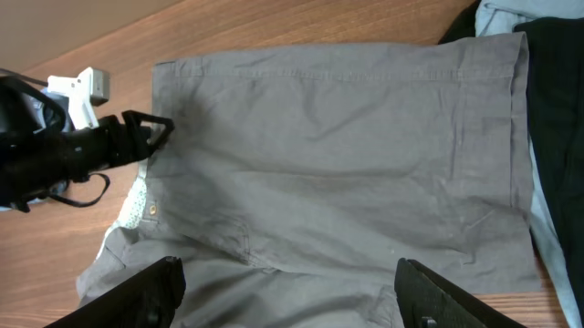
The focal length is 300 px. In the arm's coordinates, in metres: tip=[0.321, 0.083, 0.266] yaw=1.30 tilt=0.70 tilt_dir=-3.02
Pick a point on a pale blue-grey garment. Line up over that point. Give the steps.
Pale blue-grey garment: at (502, 14)
Spot straight below the gripper: (360, 239)
Error right in the image: about 0.167 m
Error up in the image: about 0.244 m
Image right, in the arm's axes = (cos(yaw), sin(yaw)) = (cos(1.30), sin(1.30)) = (0.267, 0.964)
Image up, in the arm's axes = (-sin(yaw), cos(yaw)) = (-0.964, 0.267)
Move = error right * image right + error up * image up = 0.167 * (0.267, 0.964) + 0.244 * (-0.964, 0.267) = (-0.191, 0.226) m
New position = tip + move = (0.321, 0.083) + (-0.191, 0.226) = (0.130, 0.309) m
Distance to move = sqrt((-0.191)^2 + 0.226^2) = 0.296 m
Lined up before the move (within 0.02 m)? 0.296 >= 0.02, so no
